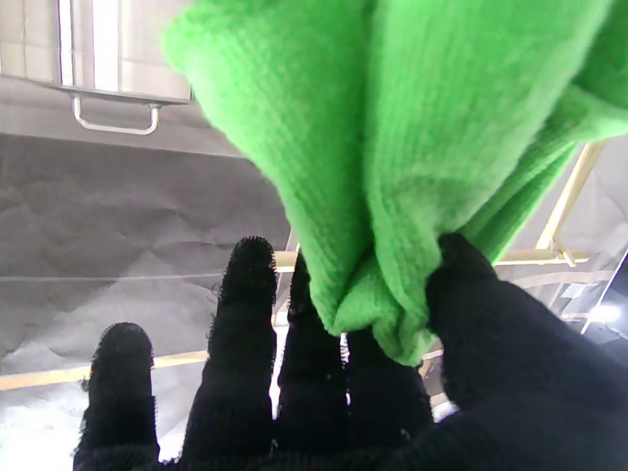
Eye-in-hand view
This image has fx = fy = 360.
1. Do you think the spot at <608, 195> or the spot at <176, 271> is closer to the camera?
The spot at <176, 271> is closest.
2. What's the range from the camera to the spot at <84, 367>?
Somewhere near 0.477 metres.
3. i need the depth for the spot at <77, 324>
Approximately 0.460 metres.
